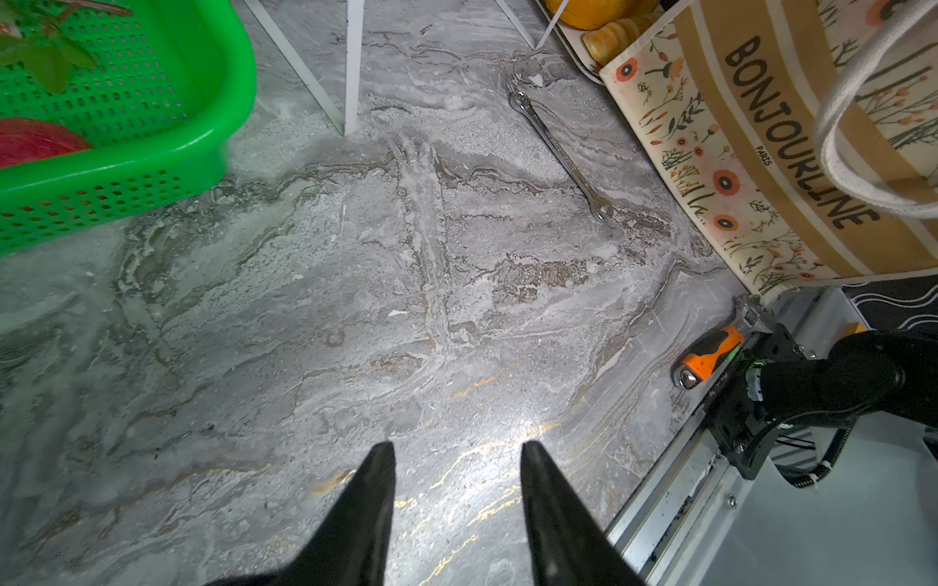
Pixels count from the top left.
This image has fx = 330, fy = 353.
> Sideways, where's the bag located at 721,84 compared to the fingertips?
11.0 in to the right, approximately.
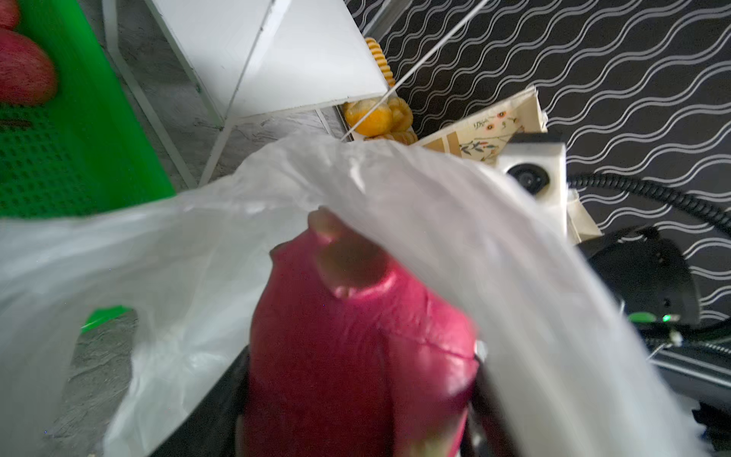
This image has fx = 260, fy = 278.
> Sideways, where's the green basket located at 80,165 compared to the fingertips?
11.6 in to the left, approximately.
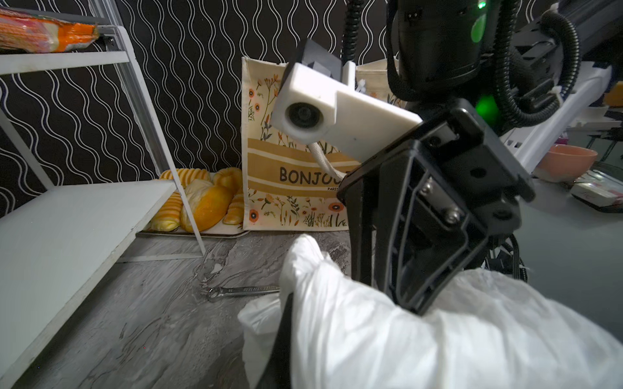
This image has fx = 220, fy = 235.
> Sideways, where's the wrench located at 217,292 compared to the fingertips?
5.7 in to the left, approximately.
